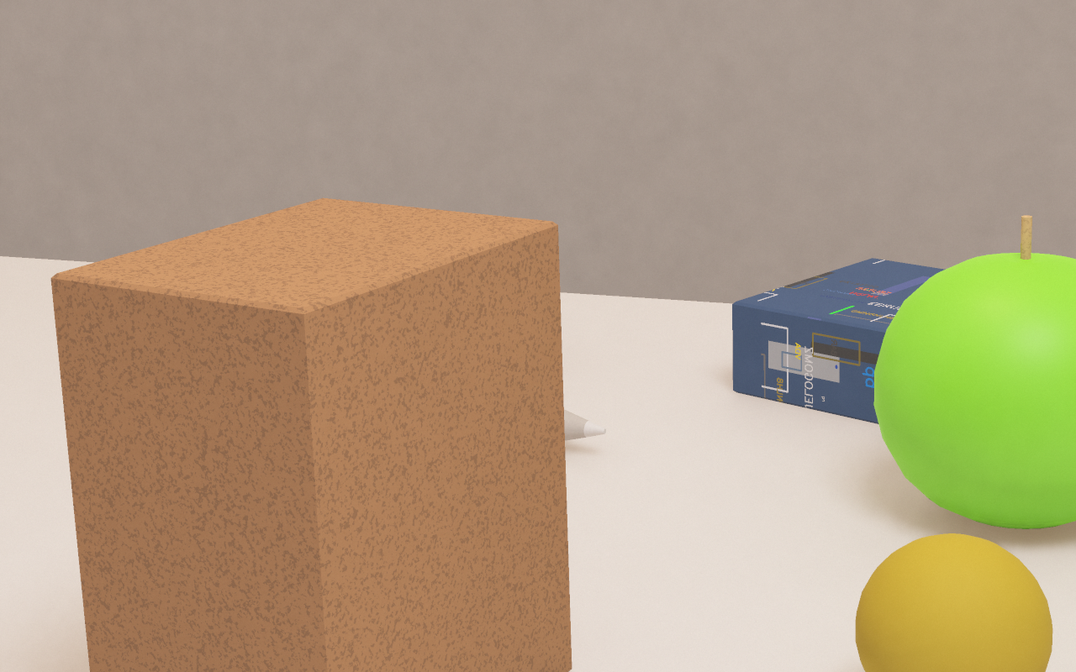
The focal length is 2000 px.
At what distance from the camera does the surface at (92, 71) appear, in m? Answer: Somewhere near 4.21 metres.
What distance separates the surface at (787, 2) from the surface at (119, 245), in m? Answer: Just about 1.58 metres.
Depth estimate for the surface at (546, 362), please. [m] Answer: 0.39 metres, roughly.
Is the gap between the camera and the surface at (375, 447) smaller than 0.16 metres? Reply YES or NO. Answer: NO
